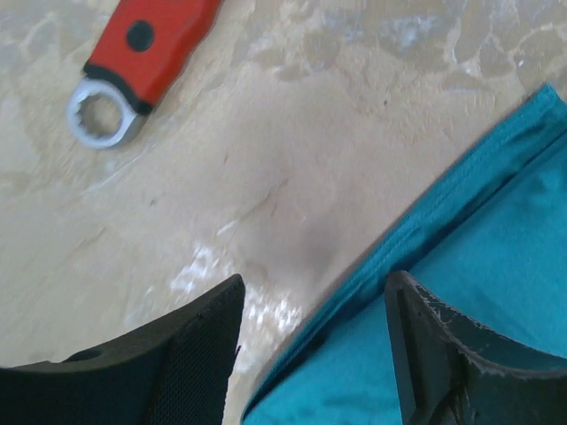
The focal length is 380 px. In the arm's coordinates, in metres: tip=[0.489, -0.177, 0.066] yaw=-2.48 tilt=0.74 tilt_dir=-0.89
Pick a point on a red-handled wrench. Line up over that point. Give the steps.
Red-handled wrench: pixel (156, 28)
Spot straight below the gripper: (326, 256)
Error right in the image ≈ -0.074 m
Error up in the image ≈ 0.105 m
Image right, in the arm's axes = (cos(yaw), sin(yaw)) = (cos(-2.48), sin(-2.48)) = (-0.789, -0.614)
Image up, in the arm's axes = (-sin(yaw), cos(yaw)) = (0.614, -0.789)
Move = error right × image right + error up × image up = -0.074 × (-0.789, -0.614) + 0.105 × (0.614, -0.789) = (0.123, -0.037) m
New position = tip + move = (0.489, -0.177) + (0.123, -0.037) = (0.612, -0.214) m
Distance to move = √(0.123² + (-0.037)²) = 0.128 m
Already lined up (within 0.02 m)? 0.128 ≥ 0.02, so no
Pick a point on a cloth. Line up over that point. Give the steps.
Cloth: pixel (542, 238)
Spot straight below the gripper: (326, 256)
Error right in the image ≈ 0.111 m
Error up in the image ≈ 0.010 m
Image right, in the arm's axes = (cos(yaw), sin(yaw)) = (cos(-2.48), sin(-2.48)) = (-0.789, -0.614)
Image up, in the arm's axes = (-sin(yaw), cos(yaw)) = (0.614, -0.789)
Move = error right × image right + error up × image up = 0.111 × (-0.789, -0.614) + 0.010 × (0.614, -0.789) = (-0.081, -0.076) m
New position = tip + move = (0.489, -0.177) + (-0.081, -0.076) = (0.408, -0.253) m
Distance to move = √((-0.081)² + (-0.076)²) = 0.111 m
Already lined up (within 0.02 m)? 0.111 ≥ 0.02, so no
